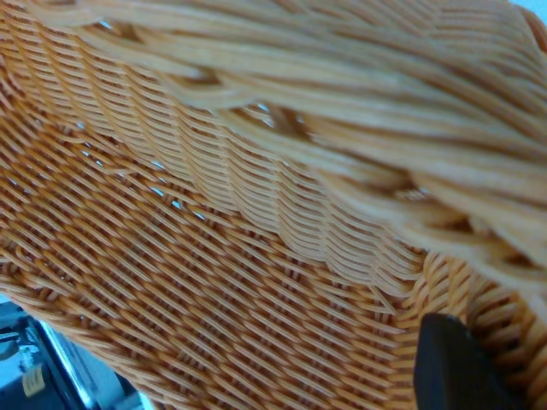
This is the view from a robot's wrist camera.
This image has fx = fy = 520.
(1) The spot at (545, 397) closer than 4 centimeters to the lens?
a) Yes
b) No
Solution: b
